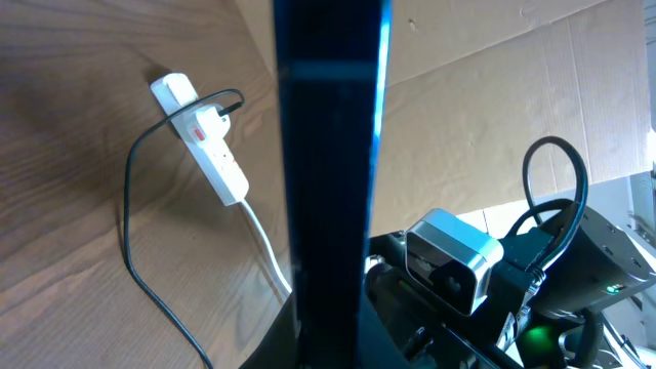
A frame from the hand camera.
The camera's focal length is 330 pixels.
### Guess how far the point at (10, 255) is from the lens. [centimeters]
It's roughly 25.7 centimeters from the lens.

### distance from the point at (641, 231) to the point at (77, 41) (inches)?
Approximately 183.5 inches.

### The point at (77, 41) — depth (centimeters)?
I'd estimate 36.8 centimeters.

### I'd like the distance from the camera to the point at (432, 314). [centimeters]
Roughly 19.4 centimeters from the viewpoint.

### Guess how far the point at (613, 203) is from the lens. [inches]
Maybe 137.6 inches.

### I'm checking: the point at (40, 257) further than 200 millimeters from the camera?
Yep.

